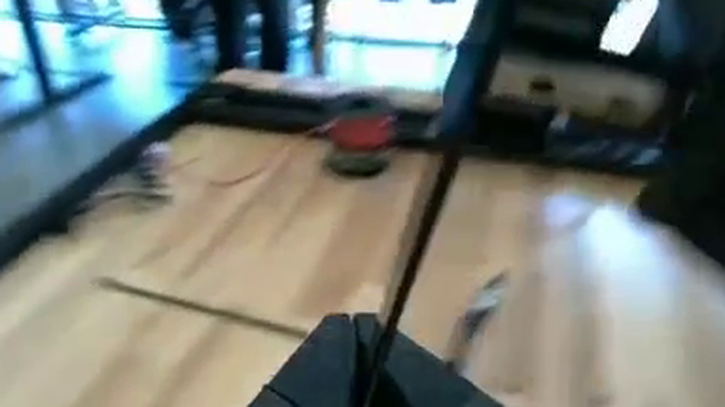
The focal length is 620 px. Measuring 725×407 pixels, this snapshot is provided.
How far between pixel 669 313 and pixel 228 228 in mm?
351

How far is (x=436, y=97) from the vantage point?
2.593 ft

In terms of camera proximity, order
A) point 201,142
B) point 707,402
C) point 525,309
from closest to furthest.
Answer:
point 707,402
point 525,309
point 201,142

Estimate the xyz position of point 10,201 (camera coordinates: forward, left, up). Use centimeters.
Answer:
(237.5, 144.7, 1.1)

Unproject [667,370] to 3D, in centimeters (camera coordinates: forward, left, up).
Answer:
(41.3, -19.6, -10.9)

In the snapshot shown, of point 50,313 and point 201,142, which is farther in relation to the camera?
point 201,142

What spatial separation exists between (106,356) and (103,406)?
44 millimetres

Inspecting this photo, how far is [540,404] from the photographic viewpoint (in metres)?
0.381

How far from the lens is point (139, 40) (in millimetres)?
3705

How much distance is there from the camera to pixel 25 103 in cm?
323.3

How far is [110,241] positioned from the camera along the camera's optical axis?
19.82 inches

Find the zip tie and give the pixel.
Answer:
(434, 205)

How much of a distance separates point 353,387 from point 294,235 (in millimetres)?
452

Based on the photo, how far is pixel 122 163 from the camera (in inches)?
23.09

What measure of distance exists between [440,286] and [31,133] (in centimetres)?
300.2

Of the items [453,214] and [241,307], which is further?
[453,214]

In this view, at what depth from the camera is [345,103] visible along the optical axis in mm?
640

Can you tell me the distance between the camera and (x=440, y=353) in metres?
0.412
